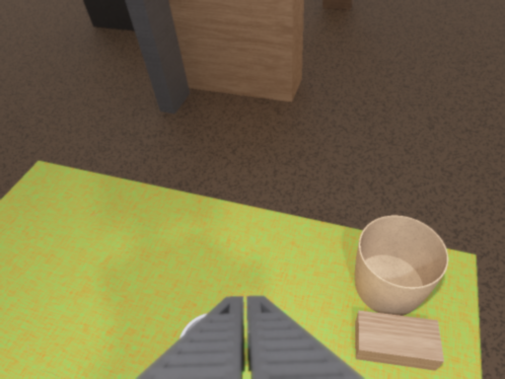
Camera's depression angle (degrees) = 49
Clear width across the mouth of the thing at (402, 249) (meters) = 0.090
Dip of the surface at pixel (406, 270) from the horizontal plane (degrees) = 1
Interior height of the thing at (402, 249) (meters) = 0.077
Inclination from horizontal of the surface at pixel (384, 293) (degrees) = 88
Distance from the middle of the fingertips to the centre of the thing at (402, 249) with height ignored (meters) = 0.230
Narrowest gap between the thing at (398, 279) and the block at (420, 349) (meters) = 0.008
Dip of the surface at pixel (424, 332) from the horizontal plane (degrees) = 0
